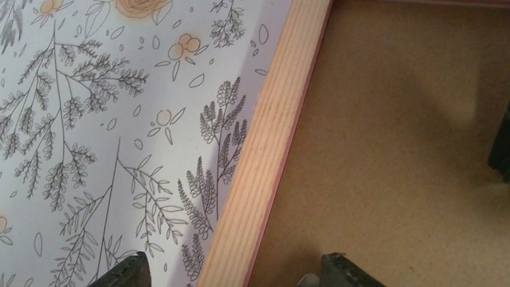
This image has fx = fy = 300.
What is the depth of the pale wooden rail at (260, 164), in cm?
10.5
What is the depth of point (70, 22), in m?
0.18
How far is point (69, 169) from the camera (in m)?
0.15
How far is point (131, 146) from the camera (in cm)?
14.5
